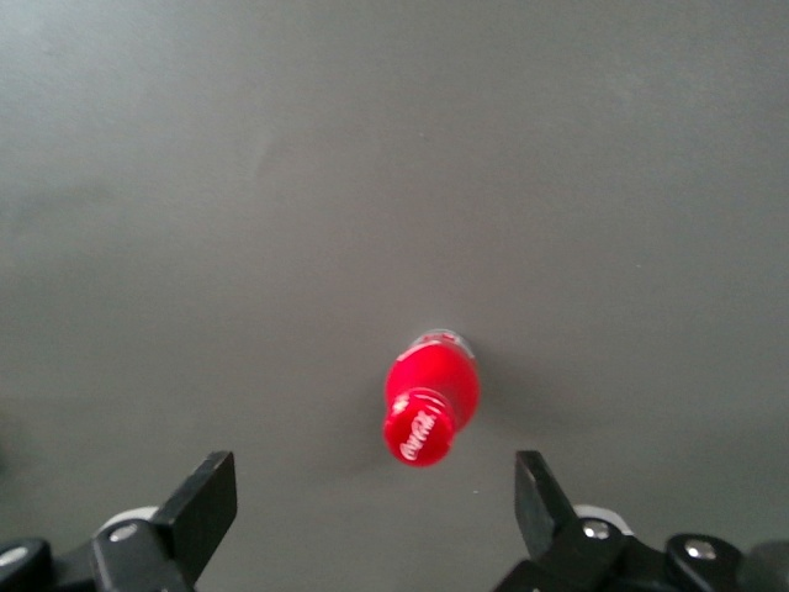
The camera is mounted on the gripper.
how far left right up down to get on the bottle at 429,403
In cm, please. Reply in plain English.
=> The offset is 2.1 centimetres right and 0.9 centimetres up.
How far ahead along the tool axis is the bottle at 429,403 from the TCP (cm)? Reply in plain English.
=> Roughly 2.8 centimetres ahead of the tips.
